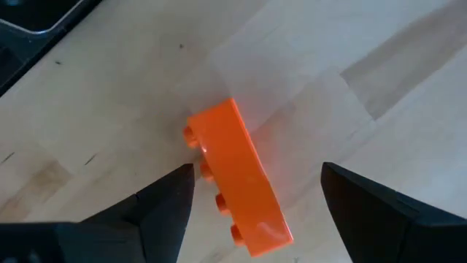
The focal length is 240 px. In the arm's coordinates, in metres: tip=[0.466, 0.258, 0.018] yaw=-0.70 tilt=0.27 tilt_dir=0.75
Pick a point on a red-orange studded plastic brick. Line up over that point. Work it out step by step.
Red-orange studded plastic brick: at (214, 132)
Where the gripper would land: (261, 172)
Offset right in the picture: about -0.020 m
Offset up in the picture: about 0.020 m
Picture right, in the arm's axes = (cos(yaw), sin(yaw)) = (cos(-0.70), sin(-0.70)) = (0.765, -0.644)
Picture up, in the arm's axes = (-sin(yaw), cos(yaw)) = (0.644, 0.765)
Move = offset right * picture right + offset up * picture up = -0.020 * (0.765, -0.644) + 0.020 * (0.644, 0.765) = (-0.002, 0.028) m
Goal = tip + move = (0.466, 0.258) + (-0.002, 0.028) = (0.464, 0.286) m
Distance to move = sqrt((-0.002)^2 + 0.028^2) = 0.028 m
Lined up already (within 0.02 m)? 0.028 >= 0.02, so no
